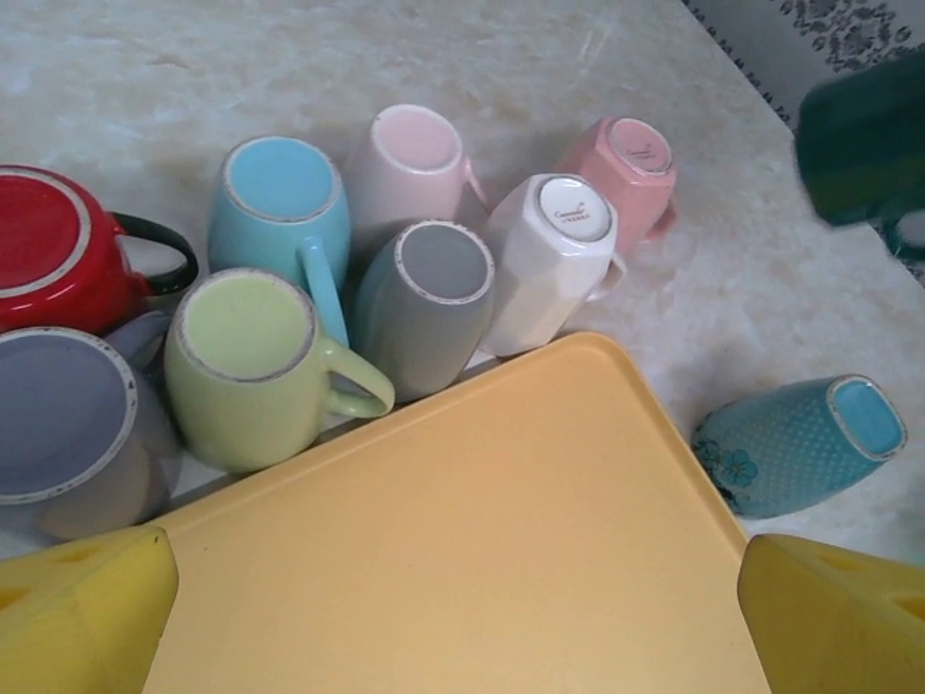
**Can you see the tray?**
yep

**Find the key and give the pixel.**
key not found

